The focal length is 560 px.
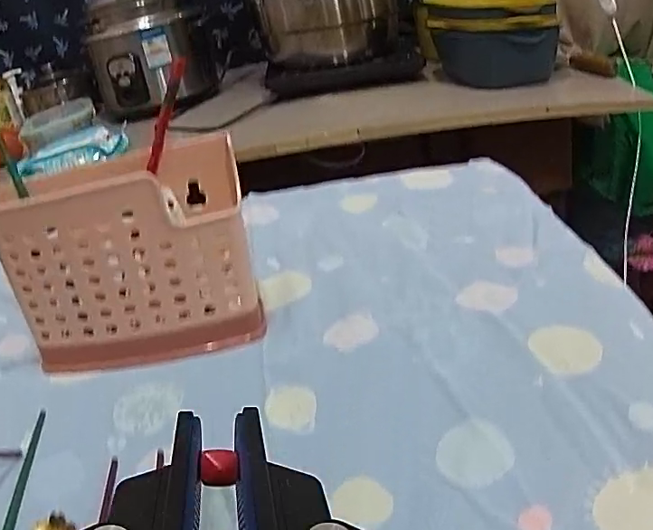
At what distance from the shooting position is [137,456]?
0.326 meters

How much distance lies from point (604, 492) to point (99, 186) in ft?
1.176

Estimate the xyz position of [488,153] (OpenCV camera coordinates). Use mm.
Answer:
(271, -182, 887)

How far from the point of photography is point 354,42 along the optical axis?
0.923m

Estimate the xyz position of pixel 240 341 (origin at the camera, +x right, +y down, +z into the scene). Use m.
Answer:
(-0.065, 0.058, 0.419)

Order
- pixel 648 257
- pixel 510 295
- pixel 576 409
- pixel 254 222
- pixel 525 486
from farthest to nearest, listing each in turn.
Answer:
1. pixel 648 257
2. pixel 254 222
3. pixel 510 295
4. pixel 576 409
5. pixel 525 486

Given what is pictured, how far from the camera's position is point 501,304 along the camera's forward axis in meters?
0.418

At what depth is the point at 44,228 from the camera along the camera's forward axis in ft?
1.155

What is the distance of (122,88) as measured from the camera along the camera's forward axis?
0.986 metres

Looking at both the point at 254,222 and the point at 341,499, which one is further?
the point at 254,222

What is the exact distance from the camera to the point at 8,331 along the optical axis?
0.464m

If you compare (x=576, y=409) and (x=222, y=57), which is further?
(x=222, y=57)

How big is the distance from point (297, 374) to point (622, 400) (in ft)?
0.725

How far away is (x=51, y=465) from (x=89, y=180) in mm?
216

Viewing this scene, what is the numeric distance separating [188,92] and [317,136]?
405 millimetres

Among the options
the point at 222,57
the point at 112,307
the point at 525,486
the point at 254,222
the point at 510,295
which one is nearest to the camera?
the point at 525,486

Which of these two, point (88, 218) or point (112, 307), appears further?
point (112, 307)

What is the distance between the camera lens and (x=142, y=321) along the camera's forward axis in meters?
0.398

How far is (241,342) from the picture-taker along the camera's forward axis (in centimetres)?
41.7

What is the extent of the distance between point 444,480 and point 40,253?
30.7cm

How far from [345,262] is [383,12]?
0.619 meters

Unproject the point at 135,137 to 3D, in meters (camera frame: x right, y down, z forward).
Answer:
(-0.332, -0.231, 0.936)

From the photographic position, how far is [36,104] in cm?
113.2
